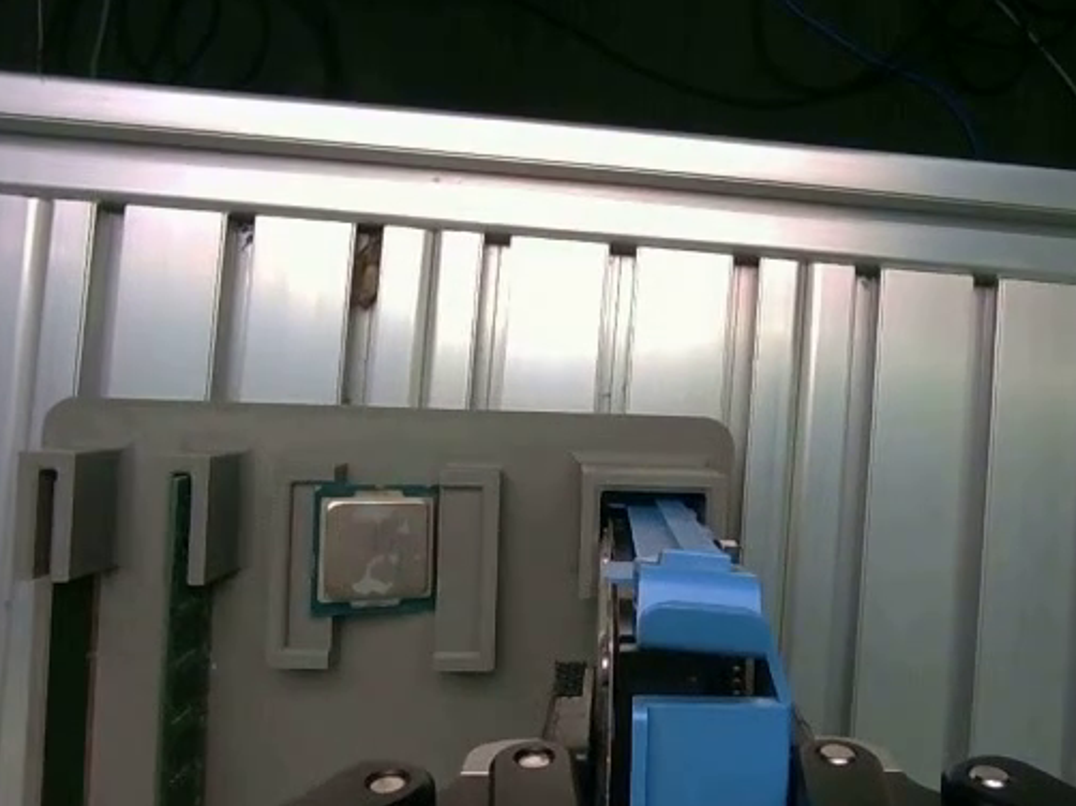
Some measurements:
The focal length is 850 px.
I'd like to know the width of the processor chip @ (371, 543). ~3.2 cm
